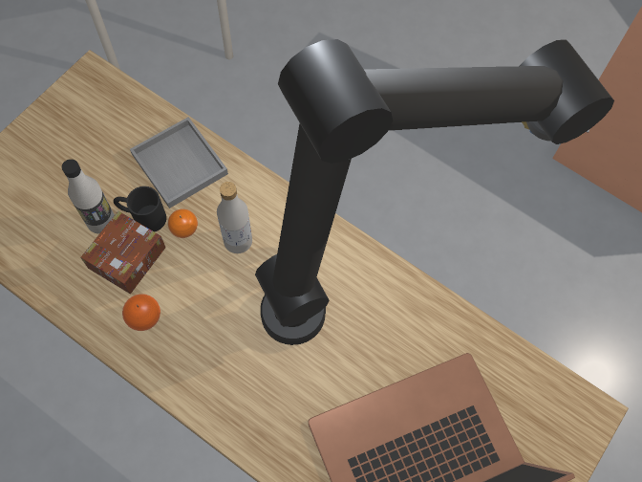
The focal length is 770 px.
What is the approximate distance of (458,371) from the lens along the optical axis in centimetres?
149.1

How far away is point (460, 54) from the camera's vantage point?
8.872ft

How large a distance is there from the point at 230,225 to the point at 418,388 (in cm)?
47.9

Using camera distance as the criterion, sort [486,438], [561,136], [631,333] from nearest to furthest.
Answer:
[561,136], [486,438], [631,333]

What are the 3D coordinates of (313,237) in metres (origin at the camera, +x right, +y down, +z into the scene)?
(-0.011, -0.005, 1.146)

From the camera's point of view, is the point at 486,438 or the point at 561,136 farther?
the point at 486,438

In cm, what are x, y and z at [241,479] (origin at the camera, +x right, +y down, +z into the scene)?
(-21.8, 65.3, 211.1)

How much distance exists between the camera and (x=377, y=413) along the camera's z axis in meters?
1.456

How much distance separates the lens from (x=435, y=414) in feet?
4.780

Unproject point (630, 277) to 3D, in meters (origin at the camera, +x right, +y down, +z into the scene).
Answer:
(0.966, 0.115, 2.372)

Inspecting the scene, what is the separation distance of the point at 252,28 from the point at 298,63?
193.7 cm

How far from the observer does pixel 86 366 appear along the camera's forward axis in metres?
2.229

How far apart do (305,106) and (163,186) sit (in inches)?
32.95

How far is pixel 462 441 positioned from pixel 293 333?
38.0 cm

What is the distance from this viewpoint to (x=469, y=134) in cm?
257.1

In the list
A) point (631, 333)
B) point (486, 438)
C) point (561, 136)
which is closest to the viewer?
point (561, 136)

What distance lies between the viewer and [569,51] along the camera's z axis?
3.426 feet

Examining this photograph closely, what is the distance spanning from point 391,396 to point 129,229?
24.18 inches

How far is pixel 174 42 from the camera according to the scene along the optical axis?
2696mm

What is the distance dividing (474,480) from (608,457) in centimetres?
92.6

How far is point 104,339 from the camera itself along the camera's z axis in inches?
59.72
